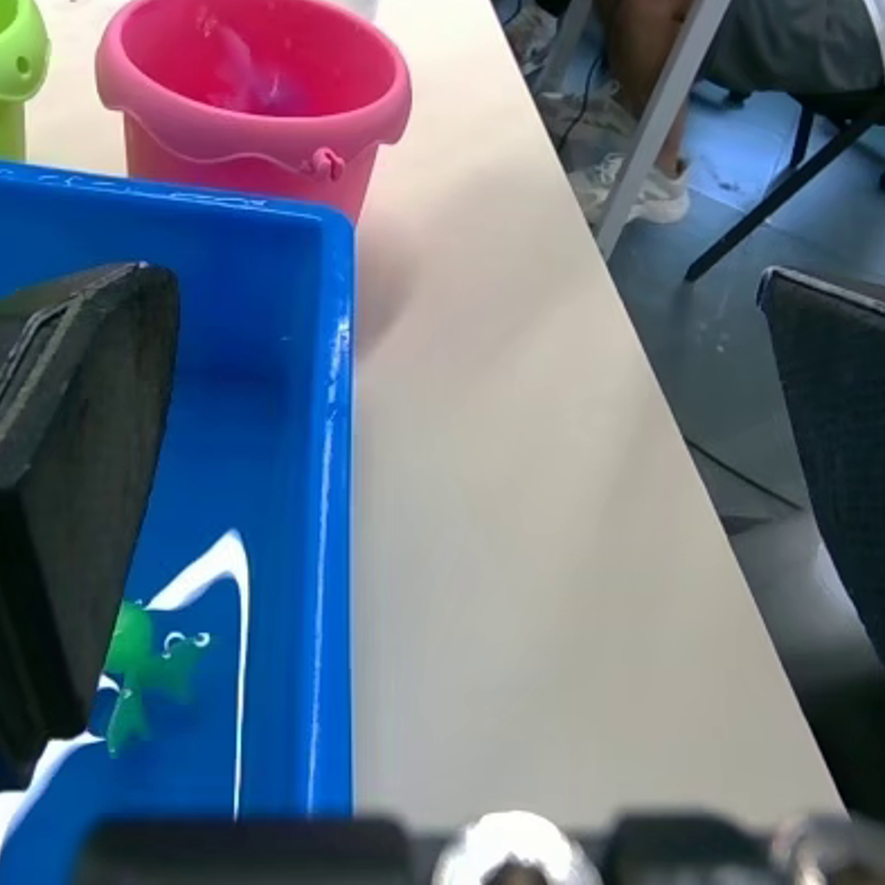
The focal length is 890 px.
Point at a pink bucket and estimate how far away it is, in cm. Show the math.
Pixel: (199, 152)
Edge pixels: (98, 60), (404, 123)
Apparent size = sqrt((404 - 98)^2 + (123 - 60)^2) = 312 px
Physical size: about 10.3 cm
Depth = focal length * physical size / apparent size = 890 * 10.3 / 312 = 29.4 cm
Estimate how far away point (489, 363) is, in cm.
36.0
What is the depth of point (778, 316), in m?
0.10
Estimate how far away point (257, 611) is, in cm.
23.5
